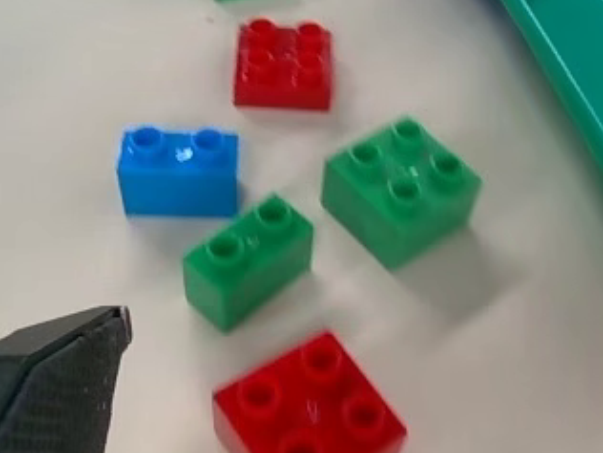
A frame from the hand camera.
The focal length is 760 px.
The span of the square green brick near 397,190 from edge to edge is 0.038 m.
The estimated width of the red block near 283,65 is 0.032 m.
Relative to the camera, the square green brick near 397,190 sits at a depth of 0.211 m.
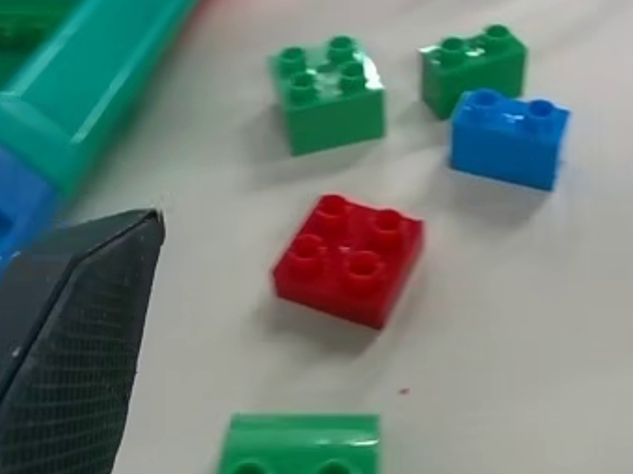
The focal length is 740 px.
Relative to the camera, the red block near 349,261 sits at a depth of 0.191 m.
